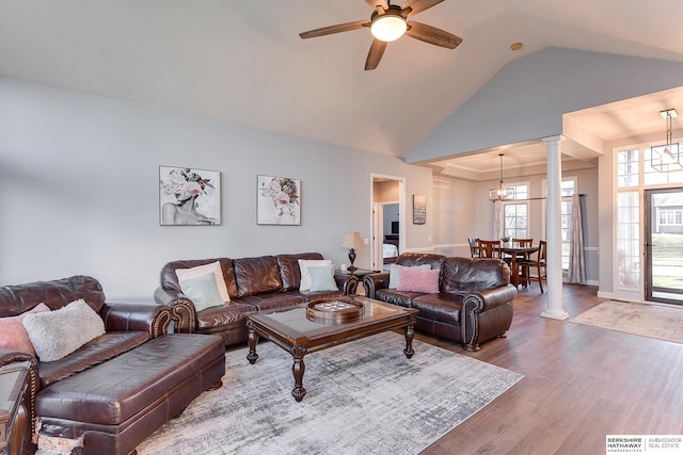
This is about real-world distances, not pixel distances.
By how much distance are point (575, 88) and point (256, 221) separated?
15.9 feet

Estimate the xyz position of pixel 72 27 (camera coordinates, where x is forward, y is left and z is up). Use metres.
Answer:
(2.81, 2.44, 1.82)

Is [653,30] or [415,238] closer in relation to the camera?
[653,30]

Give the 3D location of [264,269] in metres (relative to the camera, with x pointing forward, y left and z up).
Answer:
(4.32, 1.08, -0.58)

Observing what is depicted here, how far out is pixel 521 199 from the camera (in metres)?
8.17

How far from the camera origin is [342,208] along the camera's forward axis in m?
5.53

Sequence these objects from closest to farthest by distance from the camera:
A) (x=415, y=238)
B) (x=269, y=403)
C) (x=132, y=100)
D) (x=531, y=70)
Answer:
(x=269, y=403) → (x=132, y=100) → (x=531, y=70) → (x=415, y=238)

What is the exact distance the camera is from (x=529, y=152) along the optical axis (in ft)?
21.5

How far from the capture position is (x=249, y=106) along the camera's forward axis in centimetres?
419

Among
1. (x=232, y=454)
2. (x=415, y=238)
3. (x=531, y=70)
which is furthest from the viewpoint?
(x=415, y=238)

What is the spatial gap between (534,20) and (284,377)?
4.95m

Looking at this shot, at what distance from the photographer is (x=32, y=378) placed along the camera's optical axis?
1.74 m

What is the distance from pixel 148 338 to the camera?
8.45 ft

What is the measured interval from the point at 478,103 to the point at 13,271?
6.59 m

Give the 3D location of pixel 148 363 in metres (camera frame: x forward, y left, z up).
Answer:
(2.07, 1.28, -0.91)

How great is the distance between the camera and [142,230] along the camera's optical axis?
3707mm

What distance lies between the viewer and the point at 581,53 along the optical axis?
13.9ft

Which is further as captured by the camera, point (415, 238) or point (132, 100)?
point (415, 238)

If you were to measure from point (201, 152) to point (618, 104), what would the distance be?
5479 mm

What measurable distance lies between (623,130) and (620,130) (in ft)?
0.16

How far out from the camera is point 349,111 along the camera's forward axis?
481cm

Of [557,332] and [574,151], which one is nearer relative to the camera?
[557,332]

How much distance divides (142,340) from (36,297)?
0.91 metres
